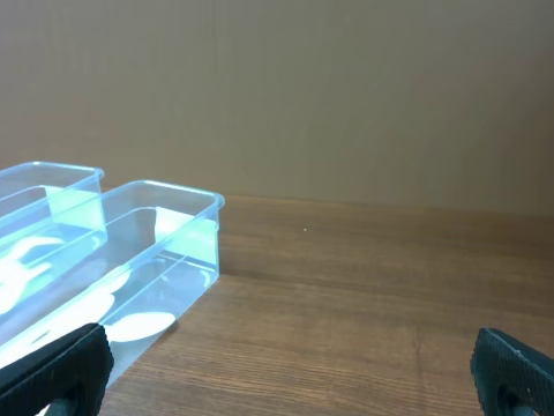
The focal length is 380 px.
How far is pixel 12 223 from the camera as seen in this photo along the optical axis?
439 millimetres

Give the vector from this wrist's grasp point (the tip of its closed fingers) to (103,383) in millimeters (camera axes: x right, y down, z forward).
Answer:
(-46, 9, -1)

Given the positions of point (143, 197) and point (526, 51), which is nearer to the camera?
point (143, 197)

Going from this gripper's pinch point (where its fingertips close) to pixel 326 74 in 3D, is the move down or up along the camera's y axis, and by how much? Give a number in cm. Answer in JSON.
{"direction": "up", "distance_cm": 23.1}

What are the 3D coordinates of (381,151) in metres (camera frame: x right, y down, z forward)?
(0.164, -0.088, 0.580)

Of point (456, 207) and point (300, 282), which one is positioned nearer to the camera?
point (300, 282)

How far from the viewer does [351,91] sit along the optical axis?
550mm

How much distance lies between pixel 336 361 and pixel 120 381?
0.18 m

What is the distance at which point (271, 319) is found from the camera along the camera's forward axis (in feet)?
1.23

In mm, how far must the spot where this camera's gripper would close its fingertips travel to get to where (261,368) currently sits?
250

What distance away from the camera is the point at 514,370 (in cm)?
7.6

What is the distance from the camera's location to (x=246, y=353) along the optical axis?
33.7cm

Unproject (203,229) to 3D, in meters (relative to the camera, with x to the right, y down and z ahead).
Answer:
(-0.074, 0.022, 0.384)

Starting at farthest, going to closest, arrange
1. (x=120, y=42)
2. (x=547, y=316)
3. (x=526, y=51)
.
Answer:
(x=120, y=42)
(x=526, y=51)
(x=547, y=316)

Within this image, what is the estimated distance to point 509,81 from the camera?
0.50 meters

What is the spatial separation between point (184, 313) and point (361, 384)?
0.614 feet

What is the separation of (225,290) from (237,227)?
147 mm

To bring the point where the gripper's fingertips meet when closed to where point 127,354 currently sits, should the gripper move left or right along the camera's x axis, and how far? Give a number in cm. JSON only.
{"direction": "left", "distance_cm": 13.3}

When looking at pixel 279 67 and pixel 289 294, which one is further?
pixel 279 67

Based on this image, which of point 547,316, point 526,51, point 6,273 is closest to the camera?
point 547,316

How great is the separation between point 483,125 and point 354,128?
186 mm

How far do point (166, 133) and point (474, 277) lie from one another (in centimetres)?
51.2

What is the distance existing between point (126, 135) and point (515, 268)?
625 millimetres

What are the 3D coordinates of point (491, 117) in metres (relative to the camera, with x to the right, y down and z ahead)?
(0.311, -0.131, 0.527)

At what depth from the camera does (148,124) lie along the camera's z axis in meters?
0.64

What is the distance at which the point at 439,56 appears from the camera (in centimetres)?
50.7

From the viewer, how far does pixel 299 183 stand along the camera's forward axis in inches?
24.78
